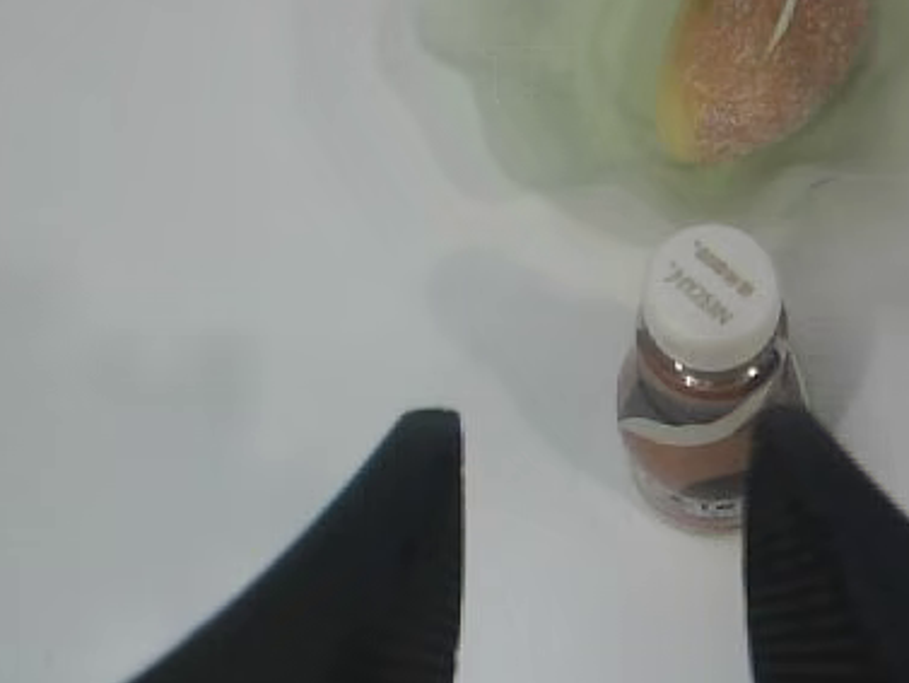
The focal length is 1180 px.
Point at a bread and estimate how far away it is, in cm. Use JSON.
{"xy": [767, 32], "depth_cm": 41.8}
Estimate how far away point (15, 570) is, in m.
0.423
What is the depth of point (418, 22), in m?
0.446
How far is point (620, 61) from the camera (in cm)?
48.8
